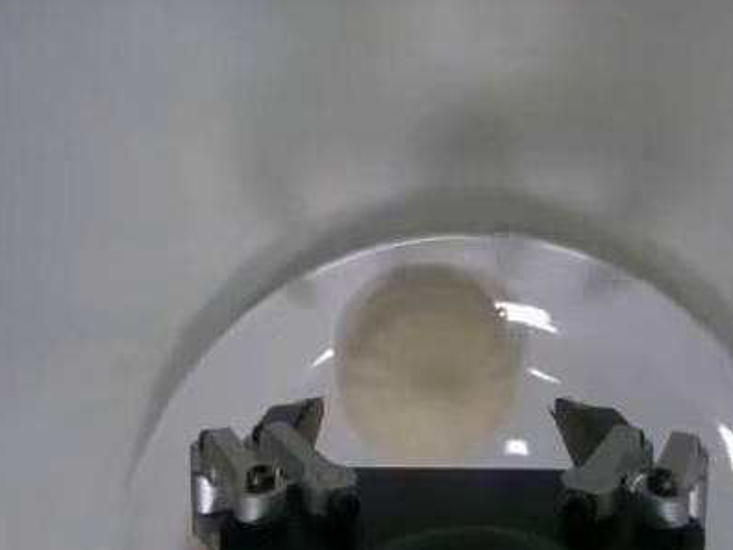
> Compute the depth of the point at x=676, y=287 in camera coordinates.
A: 1.09 meters
B: 0.30 meters
C: 0.16 meters
D: 0.57 meters
B
> Compute the depth of the point at x=63, y=102 in camera coordinates.
A: 0.13 meters
B: 0.32 meters
C: 0.09 meters
D: 0.21 meters
B
> Compute the depth of the point at x=315, y=312 in camera coordinates.
A: 0.43 meters
B: 0.29 meters
C: 0.64 meters
B
> Compute the depth of the point at x=678, y=515 in camera coordinates.
A: 0.03 meters
B: 0.07 meters
C: 0.14 meters
C
> Compute the depth of the point at x=287, y=169 in camera coordinates.
A: 0.31 meters
B: 0.50 meters
C: 0.19 meters
A
